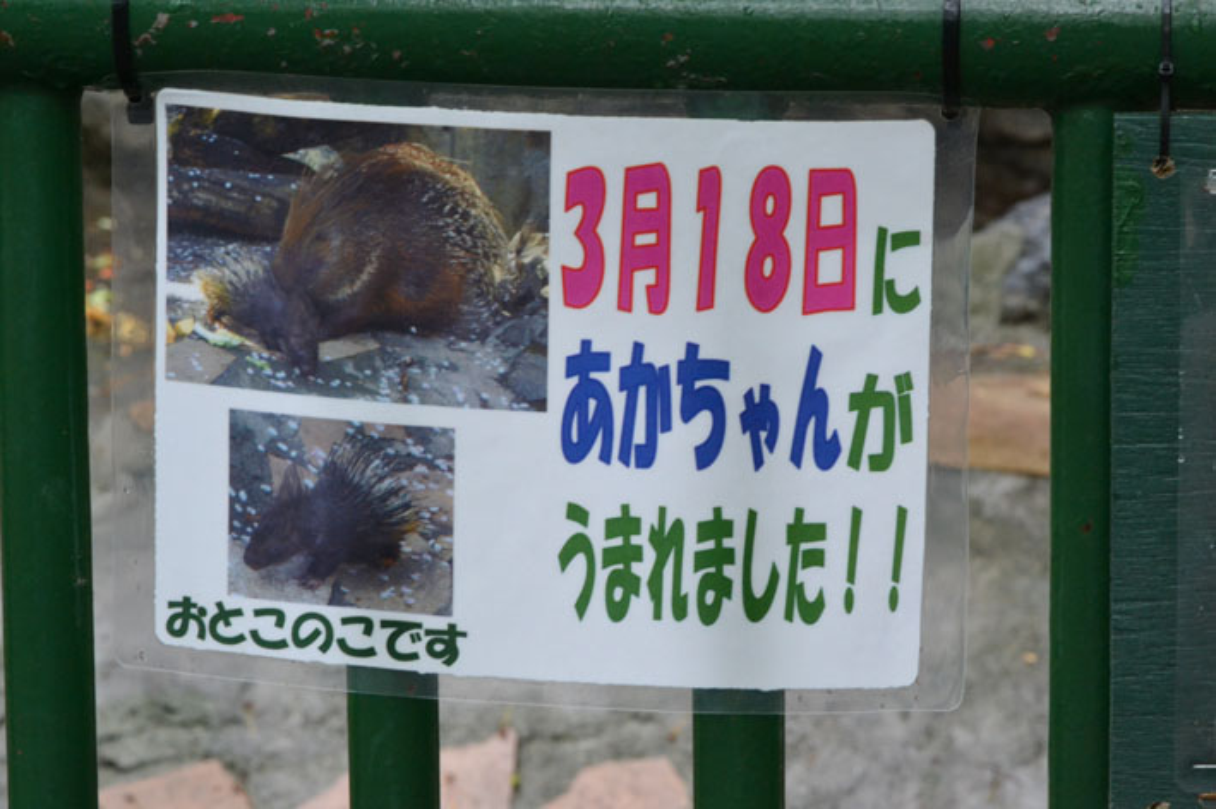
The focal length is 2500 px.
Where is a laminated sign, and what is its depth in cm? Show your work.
Location: (546, 393)
Opposite edges: (162, 359), (923, 427)
Span in pixels = √((923 - 162)² + (427 - 359)²) = 764 px
True span ≈ 28.5 cm
Depth = focal length · true span / span in pixels = 2500 · 28.5 / 764 = 93.3 cm
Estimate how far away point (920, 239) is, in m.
0.919
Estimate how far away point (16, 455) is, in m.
0.958
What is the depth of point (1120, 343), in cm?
90.7
